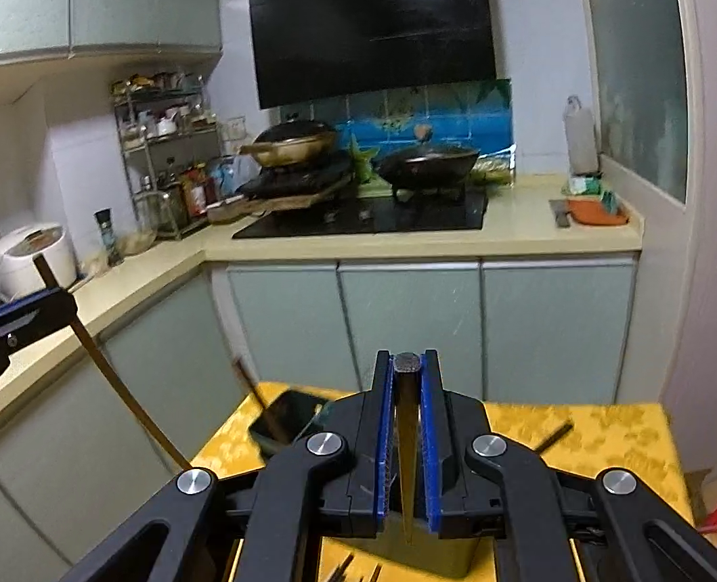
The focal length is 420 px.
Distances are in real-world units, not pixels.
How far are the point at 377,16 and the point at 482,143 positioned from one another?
0.570 meters

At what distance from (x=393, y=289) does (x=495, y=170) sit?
0.647 m

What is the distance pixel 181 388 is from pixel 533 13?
5.338ft

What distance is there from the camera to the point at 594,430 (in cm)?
47.7

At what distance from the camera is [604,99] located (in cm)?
105.0

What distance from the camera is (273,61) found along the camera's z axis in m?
1.304

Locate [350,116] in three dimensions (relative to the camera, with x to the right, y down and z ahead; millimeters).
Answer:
(-40, -638, 1443)

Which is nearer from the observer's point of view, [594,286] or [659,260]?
[659,260]

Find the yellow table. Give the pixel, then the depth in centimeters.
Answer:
(621,421), 47.5 centimeters

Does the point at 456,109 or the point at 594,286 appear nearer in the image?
the point at 594,286

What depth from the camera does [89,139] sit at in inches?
44.47

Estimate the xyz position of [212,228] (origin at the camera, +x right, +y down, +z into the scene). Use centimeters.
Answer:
(-53.1, -21.8, 143.9)

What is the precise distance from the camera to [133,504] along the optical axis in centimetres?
88.2

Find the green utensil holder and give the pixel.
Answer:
[302,417]

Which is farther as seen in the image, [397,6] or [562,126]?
[562,126]

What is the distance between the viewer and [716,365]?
0.588 meters

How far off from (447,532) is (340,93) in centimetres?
141.5

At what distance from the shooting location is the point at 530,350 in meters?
1.007

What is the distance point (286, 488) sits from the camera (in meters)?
0.067
